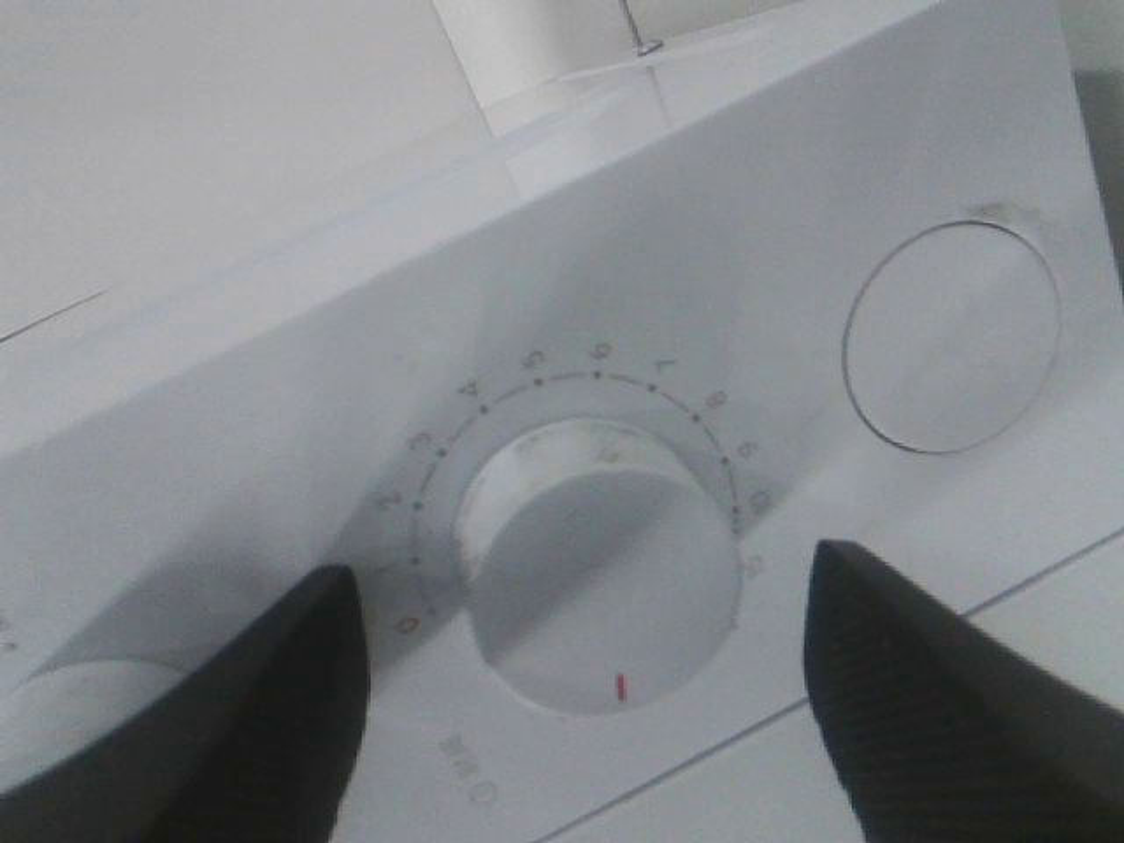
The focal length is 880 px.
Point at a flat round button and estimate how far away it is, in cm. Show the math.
Location: (952, 336)
Edges: (865, 425), (1039, 251)
Size in pixels = √((1039 - 865)² + (425 - 251)²) = 246 px
Real size ≈ 3.5 cm
Depth = focal length × real size / size in pixels = 880 × 3.5 / 246 = 12.5 cm
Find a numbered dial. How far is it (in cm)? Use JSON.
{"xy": [598, 562], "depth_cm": 11.3}
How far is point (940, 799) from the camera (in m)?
0.09
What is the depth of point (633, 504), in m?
0.11
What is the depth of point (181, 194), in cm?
67.9
